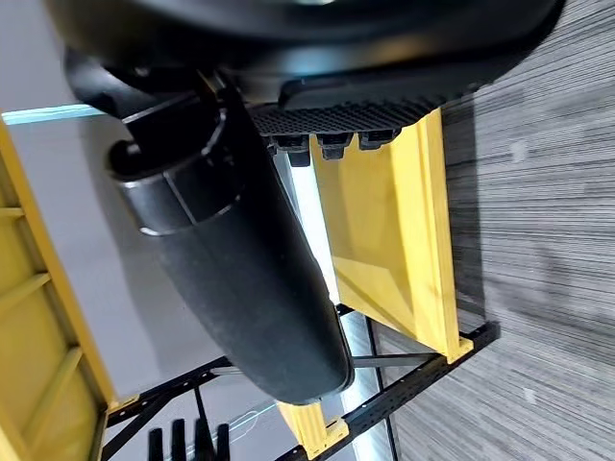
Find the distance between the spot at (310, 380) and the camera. From the lens, the spot at (310, 380) is about 9.2 centimetres away.
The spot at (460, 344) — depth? The camera sees the spot at (460, 344) at a depth of 69.7 centimetres.
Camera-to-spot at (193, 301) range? The scene depth at the spot at (193, 301) is 7.1 centimetres.
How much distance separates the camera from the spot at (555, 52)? The spot at (555, 52) lies at roughly 50.0 centimetres from the camera.
